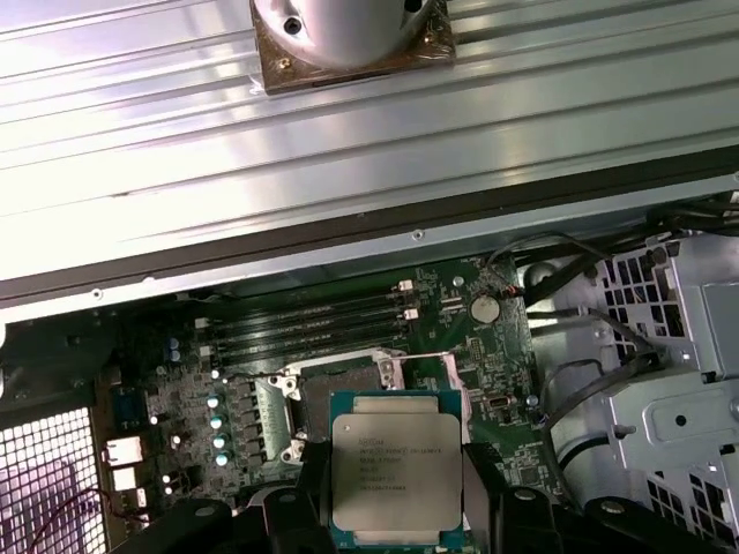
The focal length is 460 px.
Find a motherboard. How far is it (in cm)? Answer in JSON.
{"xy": [237, 374], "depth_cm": 33.4}
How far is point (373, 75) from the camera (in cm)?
37.5
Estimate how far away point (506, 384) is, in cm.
33.0
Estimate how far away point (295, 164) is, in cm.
37.3
